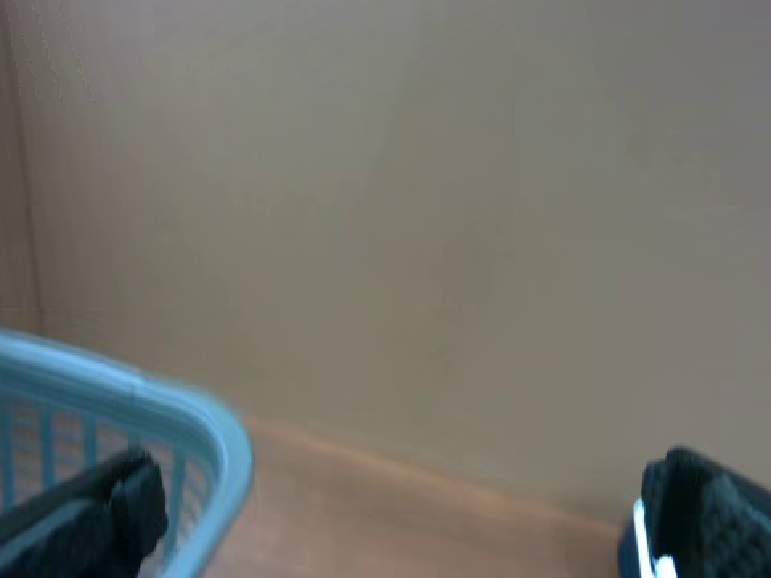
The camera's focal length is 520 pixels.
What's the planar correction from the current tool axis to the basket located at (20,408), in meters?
0.272 m to the left and 0.159 m down
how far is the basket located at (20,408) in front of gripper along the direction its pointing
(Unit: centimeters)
about 21.4 cm
